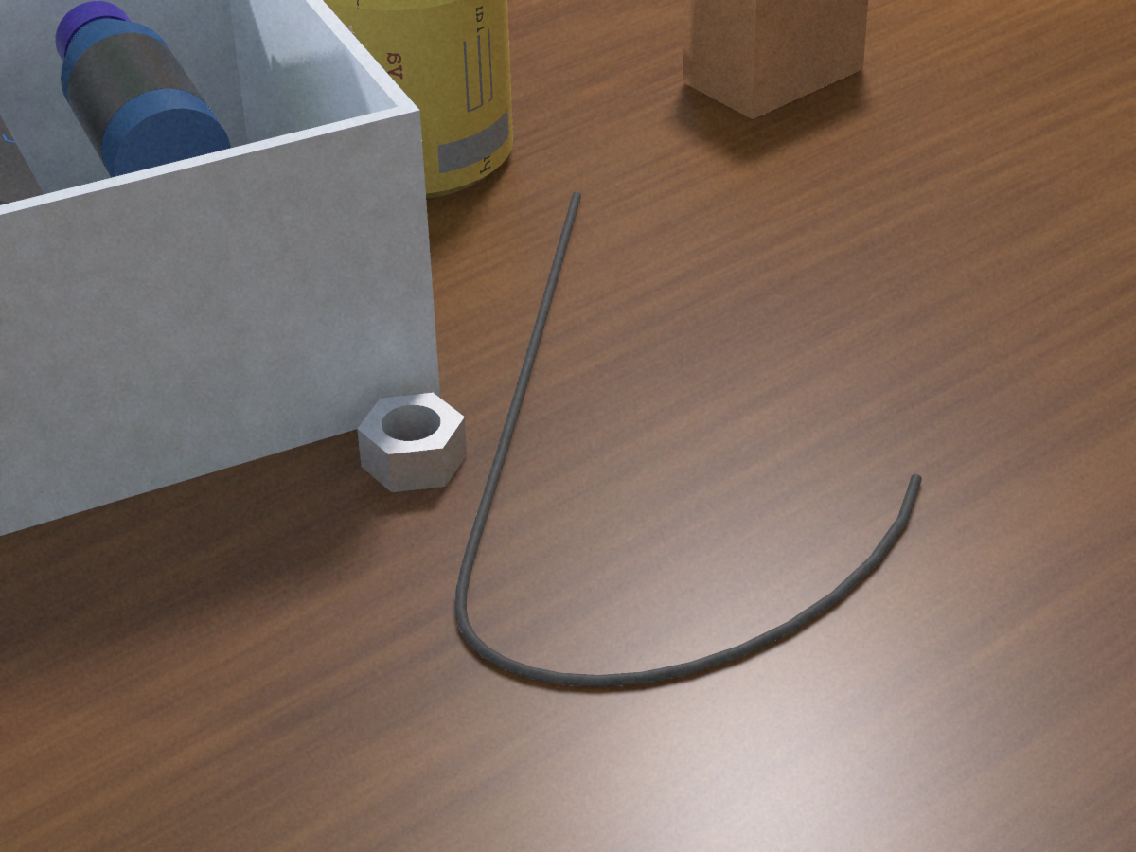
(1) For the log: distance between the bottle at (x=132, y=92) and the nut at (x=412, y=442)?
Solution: 16 cm
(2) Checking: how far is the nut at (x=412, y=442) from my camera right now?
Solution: 72 cm
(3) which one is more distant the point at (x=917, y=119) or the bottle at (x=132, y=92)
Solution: the point at (x=917, y=119)
